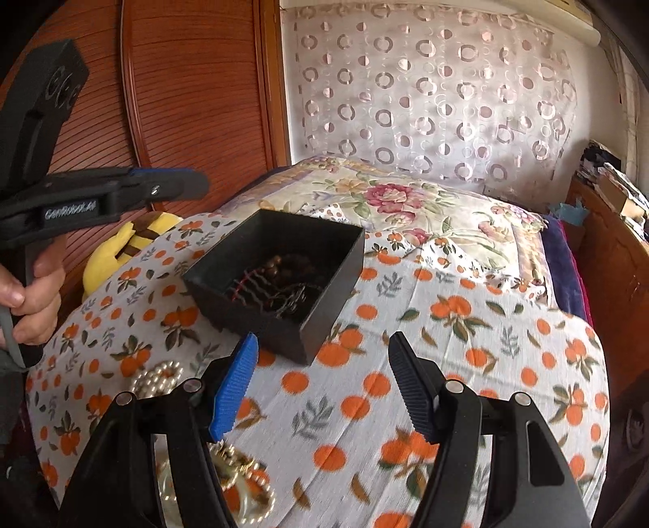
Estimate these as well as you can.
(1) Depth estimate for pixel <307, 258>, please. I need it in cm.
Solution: I'd estimate 25.8cm.
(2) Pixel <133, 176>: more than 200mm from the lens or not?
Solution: No.
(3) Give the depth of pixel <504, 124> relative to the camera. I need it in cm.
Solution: Around 120.2cm.
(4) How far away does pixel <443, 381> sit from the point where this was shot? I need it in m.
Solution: That's 0.076m.
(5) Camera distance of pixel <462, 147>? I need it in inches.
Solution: It's 58.9in away.
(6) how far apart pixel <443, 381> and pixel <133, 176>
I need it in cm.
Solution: The distance is about 16.5cm.
